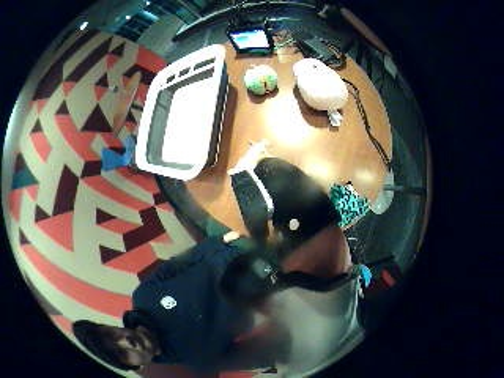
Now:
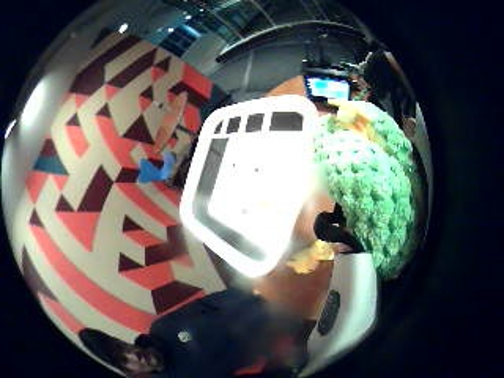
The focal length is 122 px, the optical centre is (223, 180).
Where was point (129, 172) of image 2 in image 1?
[93, 164]
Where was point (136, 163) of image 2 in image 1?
[98, 154]
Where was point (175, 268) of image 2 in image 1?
[156, 247]
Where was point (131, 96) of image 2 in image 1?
[87, 88]
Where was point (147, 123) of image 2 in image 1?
[103, 111]
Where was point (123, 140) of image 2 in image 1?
[83, 134]
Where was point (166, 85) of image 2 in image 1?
[120, 70]
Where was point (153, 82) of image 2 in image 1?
[108, 69]
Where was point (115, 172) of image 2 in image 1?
[79, 168]
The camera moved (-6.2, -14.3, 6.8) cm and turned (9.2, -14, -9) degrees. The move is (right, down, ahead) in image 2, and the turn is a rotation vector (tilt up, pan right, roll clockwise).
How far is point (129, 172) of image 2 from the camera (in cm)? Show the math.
Match in image 1: (93, 164)
Lens distortion: too large to triangulate
Depth ≈ 168.8 cm
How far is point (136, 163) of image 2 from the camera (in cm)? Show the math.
Match in image 1: (98, 154)
Lens distortion: too large to triangulate
Depth ≈ 179.8 cm
